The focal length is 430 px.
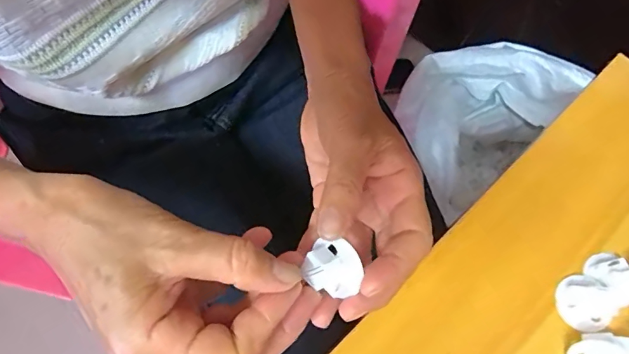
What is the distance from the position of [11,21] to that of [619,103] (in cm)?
41.6

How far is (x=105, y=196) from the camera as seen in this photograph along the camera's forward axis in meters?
0.187

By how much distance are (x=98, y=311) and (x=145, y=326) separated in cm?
2.1

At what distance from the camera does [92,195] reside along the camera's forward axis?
0.185m

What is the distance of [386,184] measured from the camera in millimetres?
252

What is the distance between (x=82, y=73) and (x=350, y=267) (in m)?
0.213

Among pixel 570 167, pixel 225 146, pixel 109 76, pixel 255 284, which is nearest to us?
pixel 255 284

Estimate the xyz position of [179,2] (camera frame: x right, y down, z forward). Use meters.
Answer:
(-0.097, -0.125, 0.298)

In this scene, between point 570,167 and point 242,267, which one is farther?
point 570,167

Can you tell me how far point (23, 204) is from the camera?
18.6cm

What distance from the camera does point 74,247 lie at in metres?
0.176

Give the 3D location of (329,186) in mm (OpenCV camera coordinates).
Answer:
(7, 5, 230)

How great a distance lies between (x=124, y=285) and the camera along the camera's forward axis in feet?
0.562

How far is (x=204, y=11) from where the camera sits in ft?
1.036

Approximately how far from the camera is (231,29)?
13.52 inches

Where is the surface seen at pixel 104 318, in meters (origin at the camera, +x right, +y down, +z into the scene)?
(-0.084, 0.057, 0.170)

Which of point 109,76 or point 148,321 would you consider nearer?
point 148,321

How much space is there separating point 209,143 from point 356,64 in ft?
0.573

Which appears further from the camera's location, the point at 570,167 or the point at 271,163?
the point at 271,163

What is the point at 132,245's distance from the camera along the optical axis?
0.580ft

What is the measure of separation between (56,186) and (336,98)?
6.54 inches

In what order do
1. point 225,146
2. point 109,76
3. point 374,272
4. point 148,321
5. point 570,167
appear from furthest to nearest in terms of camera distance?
point 225,146, point 570,167, point 109,76, point 374,272, point 148,321

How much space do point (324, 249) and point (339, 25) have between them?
16.2 centimetres
